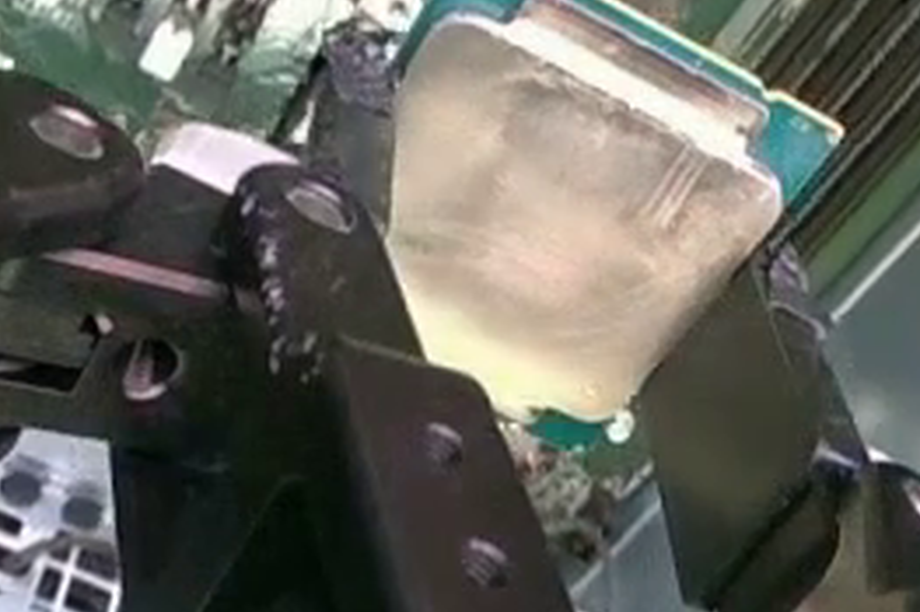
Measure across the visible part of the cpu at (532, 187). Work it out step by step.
Physical span ≈ 4.0 cm
Edge pixels: (391, 106), (712, 291)
Span in the image = √((712 − 391)² + (291 − 106)²) = 370 px
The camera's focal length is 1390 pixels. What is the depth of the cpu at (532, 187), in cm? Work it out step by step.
Distance from the camera = focal length × physical span / span in the image = 1390 × 4.0 / 370 = 15.0 cm
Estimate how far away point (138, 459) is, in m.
0.108
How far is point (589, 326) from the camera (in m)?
0.154
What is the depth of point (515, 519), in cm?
8.4
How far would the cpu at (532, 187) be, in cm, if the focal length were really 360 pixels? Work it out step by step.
Distance from the camera = focal length × physical span / span in the image = 360 × 4.0 / 370 = 3.9 cm
